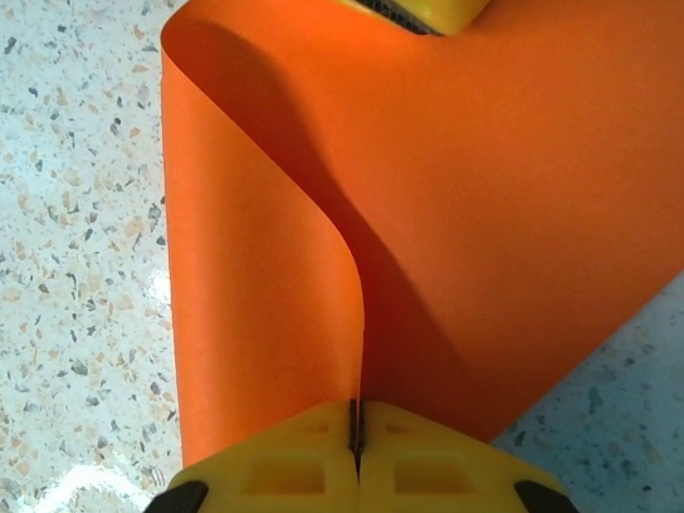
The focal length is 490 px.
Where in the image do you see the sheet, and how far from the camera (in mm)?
[552, 190], 81 mm

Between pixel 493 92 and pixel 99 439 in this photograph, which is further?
pixel 99 439

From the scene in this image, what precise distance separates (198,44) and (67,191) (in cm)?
4.6

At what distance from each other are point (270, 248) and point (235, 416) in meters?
0.035

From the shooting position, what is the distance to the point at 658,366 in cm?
8.1

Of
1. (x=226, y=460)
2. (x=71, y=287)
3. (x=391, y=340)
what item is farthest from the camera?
(x=71, y=287)

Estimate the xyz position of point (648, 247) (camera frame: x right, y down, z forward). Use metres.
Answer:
(0.049, -0.002, 0.078)

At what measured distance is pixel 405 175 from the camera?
0.089 metres

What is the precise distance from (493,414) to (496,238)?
0.103ft

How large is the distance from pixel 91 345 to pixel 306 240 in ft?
0.195

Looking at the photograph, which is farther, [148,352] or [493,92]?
[148,352]

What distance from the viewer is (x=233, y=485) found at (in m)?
0.063

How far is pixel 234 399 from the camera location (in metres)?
0.100

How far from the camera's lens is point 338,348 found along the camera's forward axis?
94 millimetres

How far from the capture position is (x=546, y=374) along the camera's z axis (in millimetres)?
84

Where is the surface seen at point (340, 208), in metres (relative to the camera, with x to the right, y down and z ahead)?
(0.000, -0.009, 0.093)

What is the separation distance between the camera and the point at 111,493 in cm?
11.6

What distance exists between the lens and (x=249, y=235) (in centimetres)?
9.7
